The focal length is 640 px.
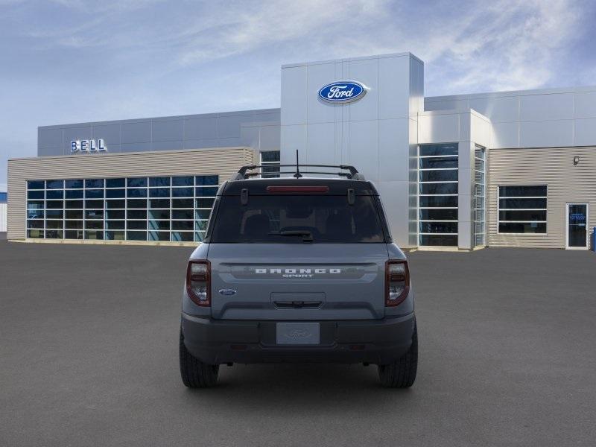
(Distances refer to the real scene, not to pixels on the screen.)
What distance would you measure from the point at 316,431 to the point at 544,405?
1964mm

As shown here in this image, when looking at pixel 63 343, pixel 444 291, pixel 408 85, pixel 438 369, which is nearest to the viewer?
pixel 438 369

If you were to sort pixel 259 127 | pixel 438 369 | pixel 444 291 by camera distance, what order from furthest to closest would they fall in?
pixel 259 127 > pixel 444 291 > pixel 438 369

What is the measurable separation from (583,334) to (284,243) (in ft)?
17.2

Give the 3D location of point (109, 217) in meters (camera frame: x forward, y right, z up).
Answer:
(35.66, -10.41, 0.35)

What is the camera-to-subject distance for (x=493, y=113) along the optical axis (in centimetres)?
3105

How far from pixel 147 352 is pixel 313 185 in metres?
3.17

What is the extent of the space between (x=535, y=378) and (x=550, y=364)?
67cm

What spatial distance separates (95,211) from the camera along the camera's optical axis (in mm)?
35938

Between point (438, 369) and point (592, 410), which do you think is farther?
point (438, 369)

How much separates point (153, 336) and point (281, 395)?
3.05 m

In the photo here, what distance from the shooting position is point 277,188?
204 inches

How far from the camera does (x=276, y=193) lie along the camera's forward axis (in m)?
5.20

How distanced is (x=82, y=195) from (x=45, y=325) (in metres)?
29.0

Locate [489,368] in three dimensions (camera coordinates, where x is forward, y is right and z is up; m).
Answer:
(6.45, 1.92, -1.45)

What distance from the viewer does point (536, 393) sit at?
5543mm

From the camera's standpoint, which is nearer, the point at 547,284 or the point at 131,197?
the point at 547,284

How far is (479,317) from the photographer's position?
31.5 feet

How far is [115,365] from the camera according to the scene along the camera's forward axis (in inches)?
257

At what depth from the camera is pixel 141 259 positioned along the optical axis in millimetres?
22250

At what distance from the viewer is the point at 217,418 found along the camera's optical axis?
4.84 meters

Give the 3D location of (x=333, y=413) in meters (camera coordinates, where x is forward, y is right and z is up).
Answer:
(4.97, 0.27, -1.46)

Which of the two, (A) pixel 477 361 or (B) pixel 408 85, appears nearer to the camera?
(A) pixel 477 361
